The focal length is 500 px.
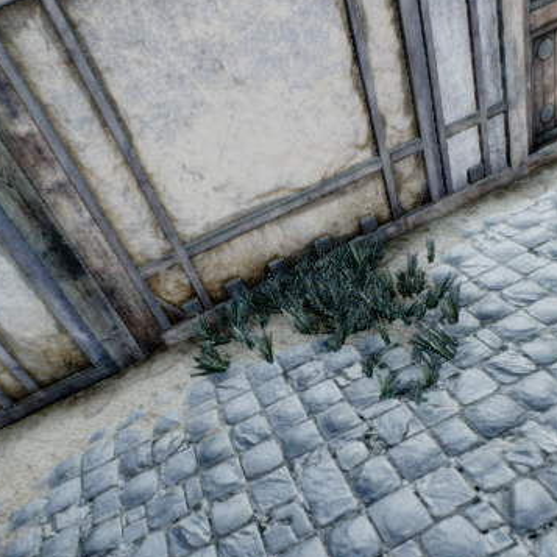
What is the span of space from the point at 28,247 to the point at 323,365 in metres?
2.17

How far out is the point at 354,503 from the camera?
91.6 inches

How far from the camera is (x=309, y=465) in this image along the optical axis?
262cm

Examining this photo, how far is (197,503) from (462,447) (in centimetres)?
148

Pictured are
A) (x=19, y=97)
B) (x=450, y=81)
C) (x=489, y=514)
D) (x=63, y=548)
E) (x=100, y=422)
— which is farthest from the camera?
(x=450, y=81)

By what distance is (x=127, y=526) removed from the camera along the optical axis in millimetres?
2695

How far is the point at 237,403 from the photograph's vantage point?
3.28 meters

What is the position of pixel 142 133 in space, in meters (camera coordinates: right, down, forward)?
(-0.90, -0.93, 3.59)

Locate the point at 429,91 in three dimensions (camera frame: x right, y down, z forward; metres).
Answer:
(1.17, -1.40, 4.05)

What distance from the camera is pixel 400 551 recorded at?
2.04 m

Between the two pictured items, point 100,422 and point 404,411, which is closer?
point 404,411

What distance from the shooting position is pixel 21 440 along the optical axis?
149 inches

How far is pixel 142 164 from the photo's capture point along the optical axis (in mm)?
3663

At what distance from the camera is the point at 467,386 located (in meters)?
2.73

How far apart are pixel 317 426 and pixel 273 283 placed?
5.36 feet

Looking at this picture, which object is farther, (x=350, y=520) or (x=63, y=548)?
(x=63, y=548)

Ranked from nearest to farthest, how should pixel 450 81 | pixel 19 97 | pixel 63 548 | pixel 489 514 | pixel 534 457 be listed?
pixel 489 514
pixel 534 457
pixel 63 548
pixel 19 97
pixel 450 81

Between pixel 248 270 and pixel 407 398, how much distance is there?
186 cm

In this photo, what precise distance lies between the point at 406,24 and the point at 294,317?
2.22m

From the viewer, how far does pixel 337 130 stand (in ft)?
13.1

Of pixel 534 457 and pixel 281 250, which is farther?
pixel 281 250

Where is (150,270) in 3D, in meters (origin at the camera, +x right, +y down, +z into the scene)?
(-0.97, -0.03, 3.92)

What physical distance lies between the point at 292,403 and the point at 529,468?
4.69ft
